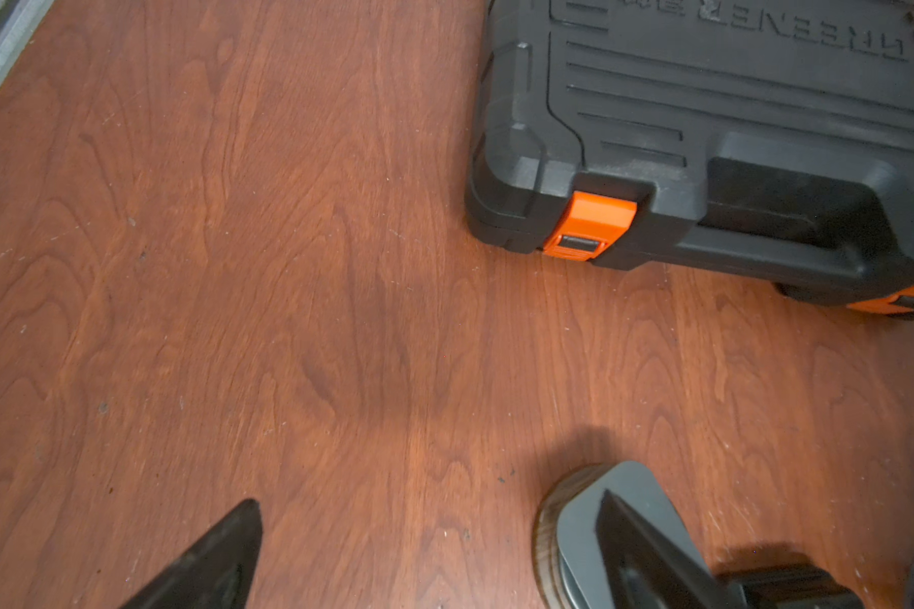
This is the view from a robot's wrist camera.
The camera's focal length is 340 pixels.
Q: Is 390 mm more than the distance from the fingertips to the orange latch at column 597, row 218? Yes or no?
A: Yes
